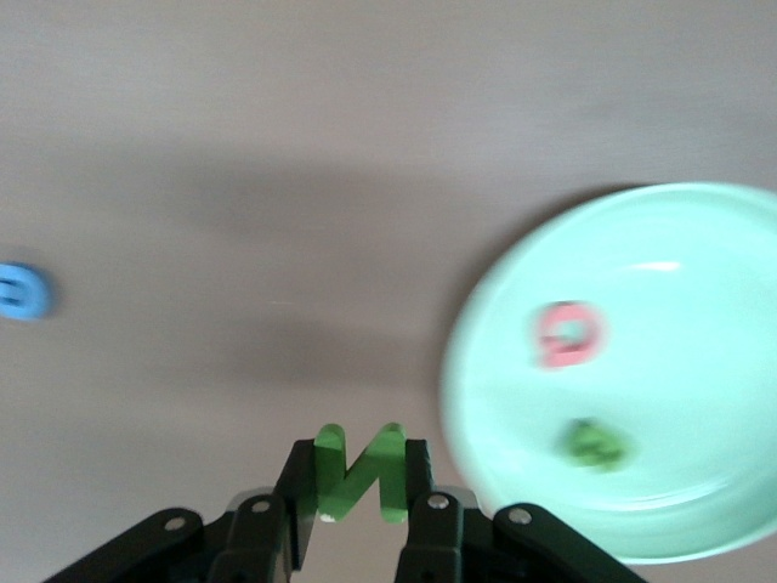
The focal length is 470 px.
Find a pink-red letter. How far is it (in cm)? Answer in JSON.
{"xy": [568, 335], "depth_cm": 23.8}
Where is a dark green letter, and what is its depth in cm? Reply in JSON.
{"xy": [594, 443], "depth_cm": 25.0}
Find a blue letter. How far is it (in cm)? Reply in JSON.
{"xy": [22, 294], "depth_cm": 25.4}
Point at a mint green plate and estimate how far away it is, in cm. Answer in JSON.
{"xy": [687, 292], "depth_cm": 23.1}
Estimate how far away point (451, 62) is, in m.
0.218
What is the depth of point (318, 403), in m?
0.265
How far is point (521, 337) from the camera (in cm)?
24.0
